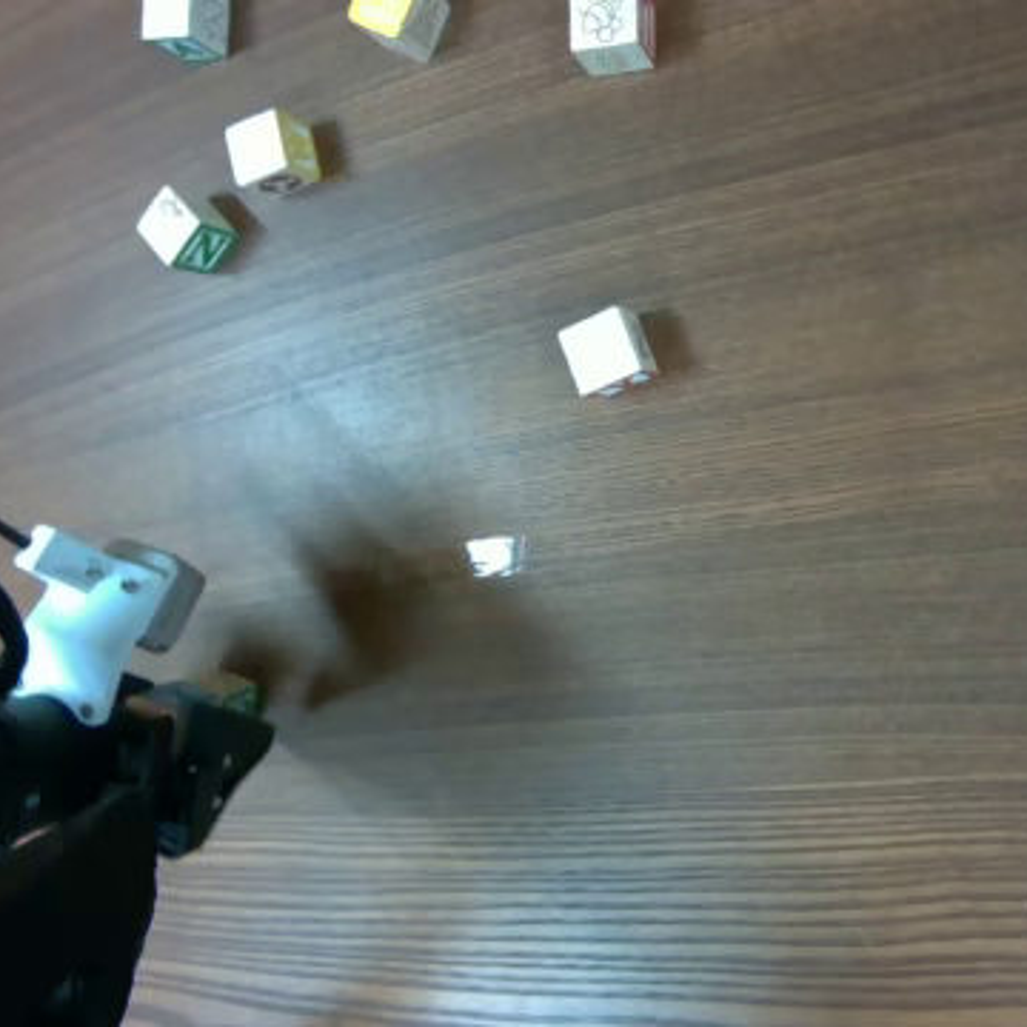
Question: Can you estimate how wide the cube @ column 606, row 343 actually is (cm)?
Answer: 3.5 cm.

Question: distance camera the cube @ column 606, row 343
Measure in cm.
Answer: 40.3 cm.

